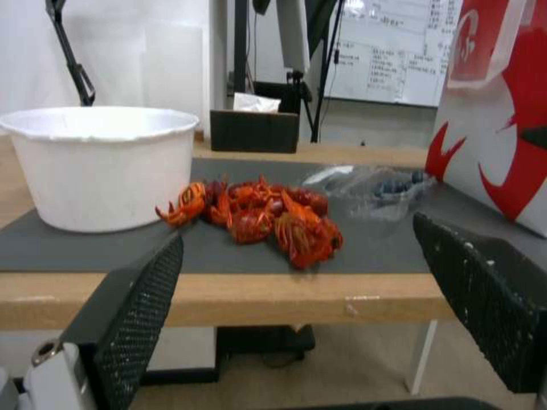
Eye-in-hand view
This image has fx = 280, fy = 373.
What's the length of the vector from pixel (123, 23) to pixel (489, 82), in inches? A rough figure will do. 32 inches
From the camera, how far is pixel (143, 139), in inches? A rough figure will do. 12 inches
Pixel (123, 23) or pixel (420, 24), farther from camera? Pixel (420, 24)
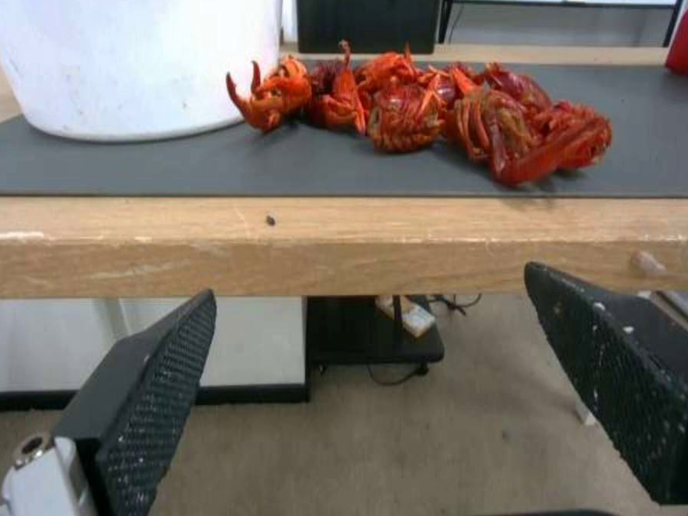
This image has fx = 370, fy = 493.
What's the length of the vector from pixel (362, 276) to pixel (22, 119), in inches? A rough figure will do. 11 inches
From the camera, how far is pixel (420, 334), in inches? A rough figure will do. 47 inches
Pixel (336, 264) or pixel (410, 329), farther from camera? Pixel (410, 329)
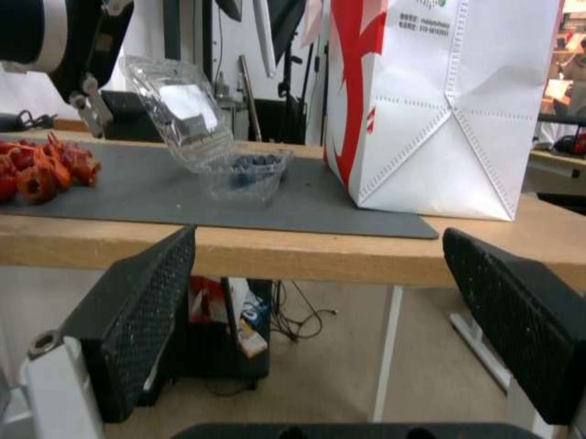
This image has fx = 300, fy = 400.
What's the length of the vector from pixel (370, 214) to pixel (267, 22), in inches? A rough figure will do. 44 inches
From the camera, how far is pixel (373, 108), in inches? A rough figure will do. 13 inches
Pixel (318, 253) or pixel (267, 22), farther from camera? Pixel (267, 22)
